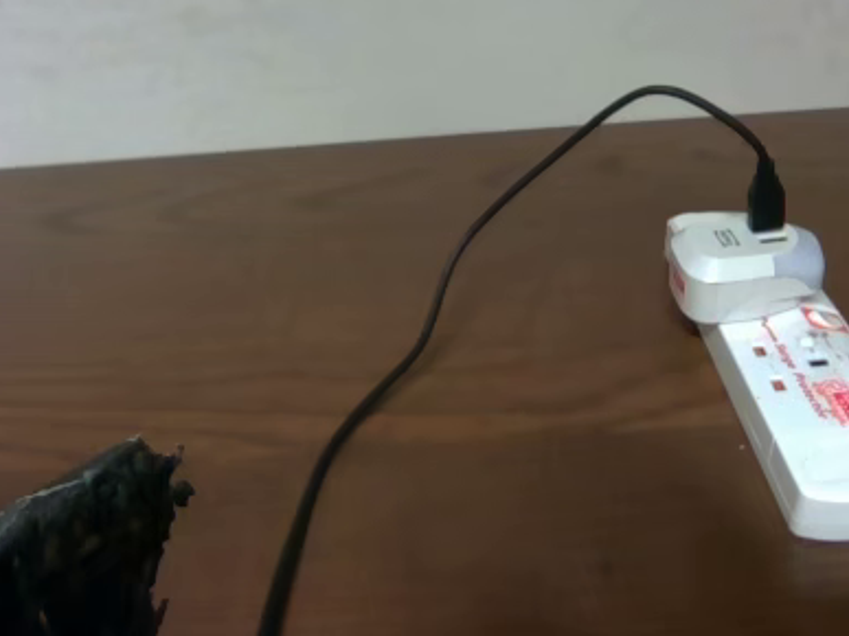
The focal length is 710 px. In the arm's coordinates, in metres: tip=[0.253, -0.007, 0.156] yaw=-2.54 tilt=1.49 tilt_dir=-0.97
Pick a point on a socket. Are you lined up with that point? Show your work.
Socket: at (784, 362)
Where the gripper would land if it went straight down: below the picture
Offset right in the picture ≈ 0.116 m
Offset up in the picture ≈ 0.179 m
Picture right, in the arm's axes = (cos(yaw), sin(yaw)) = (cos(-2.54), sin(-2.54)) = (-0.824, -0.566)
Picture up, in the arm's axes = (-sin(yaw), cos(yaw)) = (0.566, -0.824)
Move = offset right × picture right + offset up × picture up = 0.116 × (-0.824, -0.566) + 0.179 × (0.566, -0.824) = (0.006, -0.213) m
New position = tip + move = (0.253, -0.007) + (0.006, -0.213) = (0.259, -0.220) m
Distance to move = √(0.006² + (-0.213)²) = 0.213 m
Lined up (within 0.02 m)? 0.213 ≥ 0.02, so no
